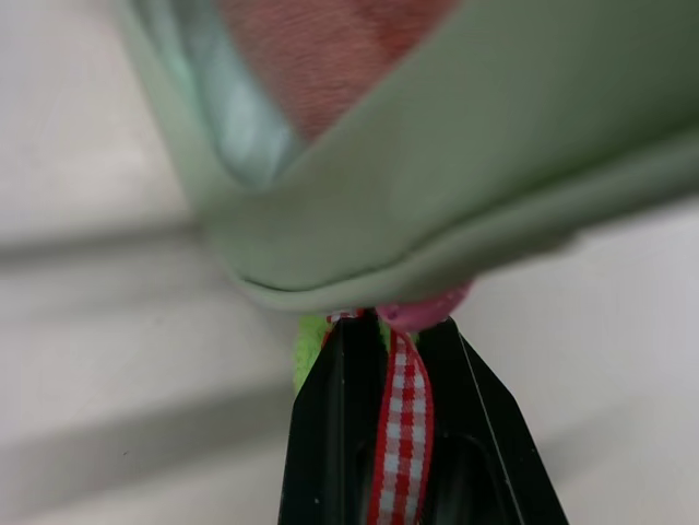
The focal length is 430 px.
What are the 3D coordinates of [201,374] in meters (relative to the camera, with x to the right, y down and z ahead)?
(-0.034, 0.027, 0.102)

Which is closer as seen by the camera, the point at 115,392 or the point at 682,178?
the point at 682,178

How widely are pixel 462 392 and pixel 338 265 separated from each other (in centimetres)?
2.7

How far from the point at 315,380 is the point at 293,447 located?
0.037ft

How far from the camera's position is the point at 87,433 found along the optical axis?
0.095 meters

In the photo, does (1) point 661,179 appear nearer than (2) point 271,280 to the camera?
Yes

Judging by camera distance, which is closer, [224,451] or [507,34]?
[507,34]

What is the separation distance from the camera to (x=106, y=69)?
0.343 ft

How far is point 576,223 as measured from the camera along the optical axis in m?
0.056

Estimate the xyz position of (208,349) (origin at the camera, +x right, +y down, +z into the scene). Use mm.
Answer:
(-32, 21, 103)

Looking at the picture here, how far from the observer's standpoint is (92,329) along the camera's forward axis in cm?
9.6

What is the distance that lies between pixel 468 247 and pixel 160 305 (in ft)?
0.237

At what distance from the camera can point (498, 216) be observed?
2.38 inches

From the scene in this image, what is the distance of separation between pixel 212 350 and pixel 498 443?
69mm

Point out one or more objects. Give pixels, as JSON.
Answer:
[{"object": "green plush keychain", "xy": [309, 352]}]

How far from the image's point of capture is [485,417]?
0.200 feet

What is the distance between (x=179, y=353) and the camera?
3.97 inches

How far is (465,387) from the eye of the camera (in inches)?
2.56
